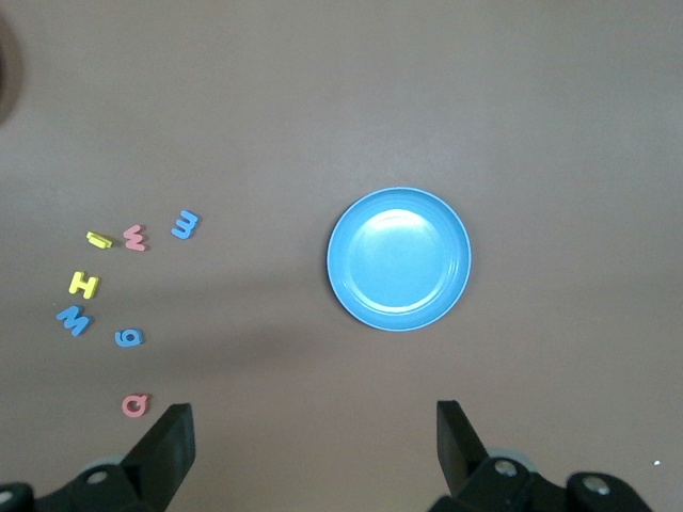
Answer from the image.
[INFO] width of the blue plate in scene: 20 cm
